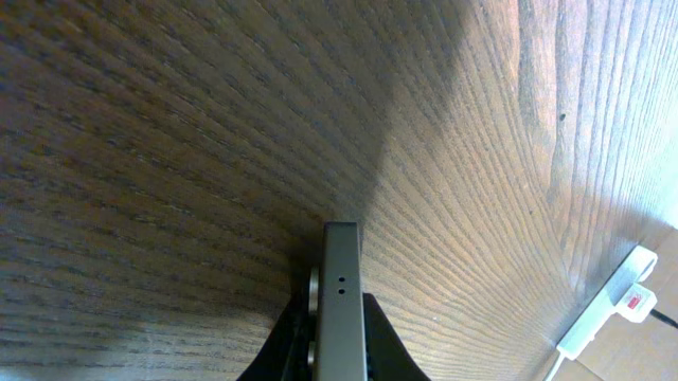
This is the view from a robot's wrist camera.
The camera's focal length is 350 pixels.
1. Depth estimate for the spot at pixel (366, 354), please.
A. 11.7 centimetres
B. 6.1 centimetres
B.
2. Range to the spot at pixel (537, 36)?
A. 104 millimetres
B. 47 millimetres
A.
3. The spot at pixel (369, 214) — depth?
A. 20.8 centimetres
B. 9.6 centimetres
B.
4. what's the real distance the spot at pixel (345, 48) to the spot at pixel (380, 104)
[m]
0.017 metres
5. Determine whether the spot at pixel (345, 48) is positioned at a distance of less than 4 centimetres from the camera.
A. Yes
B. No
B.
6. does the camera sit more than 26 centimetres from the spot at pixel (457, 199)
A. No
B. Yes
A.
